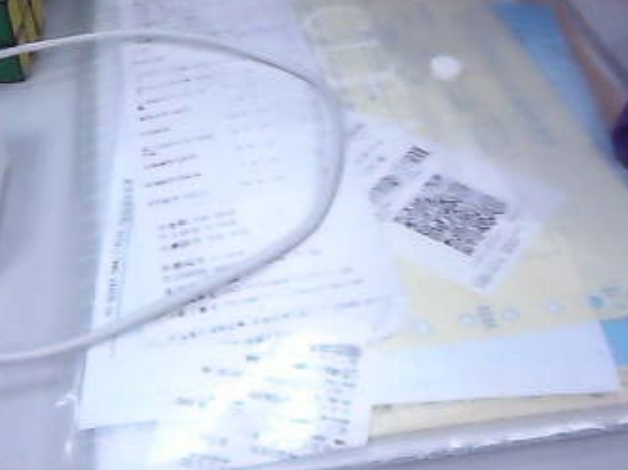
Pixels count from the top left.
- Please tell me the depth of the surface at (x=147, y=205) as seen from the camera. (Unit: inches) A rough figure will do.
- 12 inches
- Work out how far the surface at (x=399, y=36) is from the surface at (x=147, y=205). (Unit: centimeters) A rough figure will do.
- 14 centimeters
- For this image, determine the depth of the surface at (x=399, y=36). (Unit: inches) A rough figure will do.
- 14 inches
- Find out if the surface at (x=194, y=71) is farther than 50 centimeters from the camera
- no
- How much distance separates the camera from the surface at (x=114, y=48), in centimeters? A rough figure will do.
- 37 centimeters
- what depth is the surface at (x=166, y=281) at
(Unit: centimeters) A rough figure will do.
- 27 centimeters
